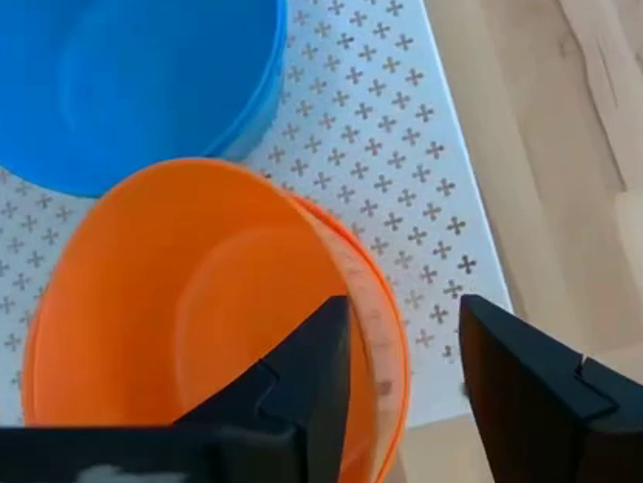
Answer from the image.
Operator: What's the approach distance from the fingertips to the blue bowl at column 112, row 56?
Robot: 12.7 cm along the approach axis.
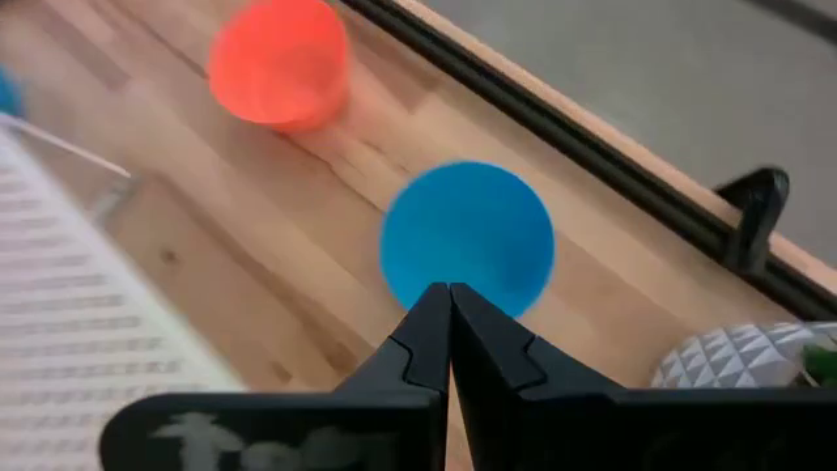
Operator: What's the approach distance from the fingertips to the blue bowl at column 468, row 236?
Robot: 21.6 cm along the approach axis.
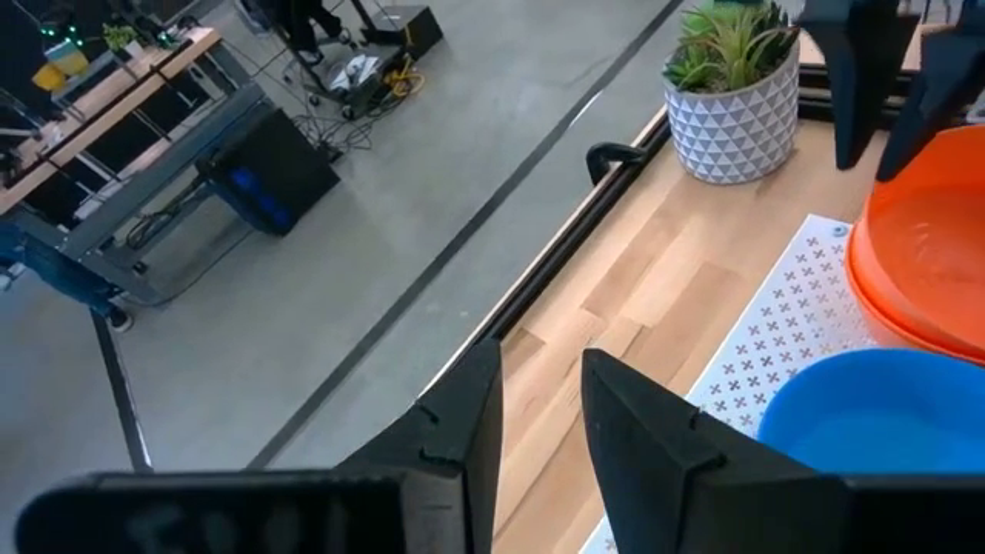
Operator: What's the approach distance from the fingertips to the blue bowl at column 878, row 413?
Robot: 11.5 cm along the approach axis.
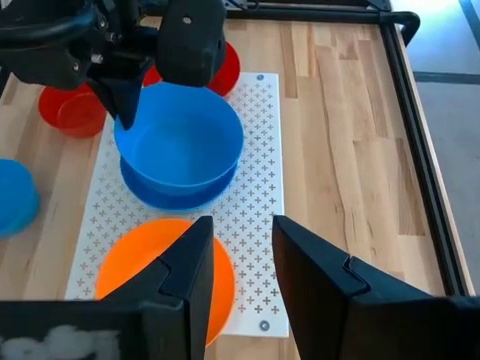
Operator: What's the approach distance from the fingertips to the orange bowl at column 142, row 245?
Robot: 16.6 cm along the approach axis.
